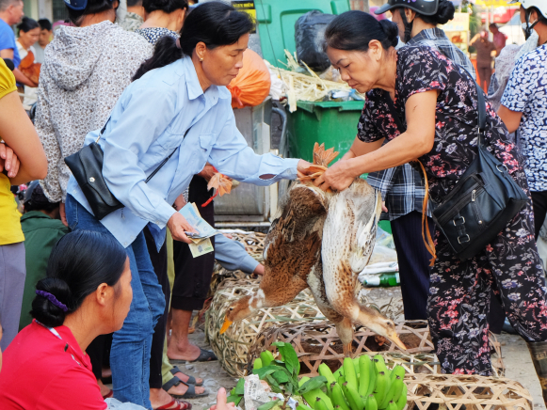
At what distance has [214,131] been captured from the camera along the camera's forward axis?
3609 mm

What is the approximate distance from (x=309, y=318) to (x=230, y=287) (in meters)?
0.52

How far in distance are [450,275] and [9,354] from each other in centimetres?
183

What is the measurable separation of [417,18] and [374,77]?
4.11ft

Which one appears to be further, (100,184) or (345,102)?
(345,102)

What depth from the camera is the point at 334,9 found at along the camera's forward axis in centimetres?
722

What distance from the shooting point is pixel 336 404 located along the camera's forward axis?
2989 millimetres

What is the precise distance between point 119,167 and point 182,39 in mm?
564

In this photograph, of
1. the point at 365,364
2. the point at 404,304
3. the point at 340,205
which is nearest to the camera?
the point at 365,364

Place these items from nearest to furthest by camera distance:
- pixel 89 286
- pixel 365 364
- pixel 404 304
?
pixel 89 286 → pixel 365 364 → pixel 404 304

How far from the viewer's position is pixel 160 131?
336cm

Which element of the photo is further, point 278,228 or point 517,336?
point 517,336

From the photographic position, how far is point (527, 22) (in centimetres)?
456

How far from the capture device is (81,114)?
4180 mm

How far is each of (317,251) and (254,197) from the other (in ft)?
7.76

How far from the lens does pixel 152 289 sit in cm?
362

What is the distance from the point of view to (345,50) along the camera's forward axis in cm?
330

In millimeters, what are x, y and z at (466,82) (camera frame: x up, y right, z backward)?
(464, 728, -3333)

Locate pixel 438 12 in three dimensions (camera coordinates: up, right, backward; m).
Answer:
(0.97, 0.83, -4.44)

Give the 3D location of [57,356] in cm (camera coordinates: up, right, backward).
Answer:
(-39, -56, -234)

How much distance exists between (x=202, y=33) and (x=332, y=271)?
106cm

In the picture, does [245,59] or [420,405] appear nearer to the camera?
[420,405]

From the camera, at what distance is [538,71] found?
14.4 ft
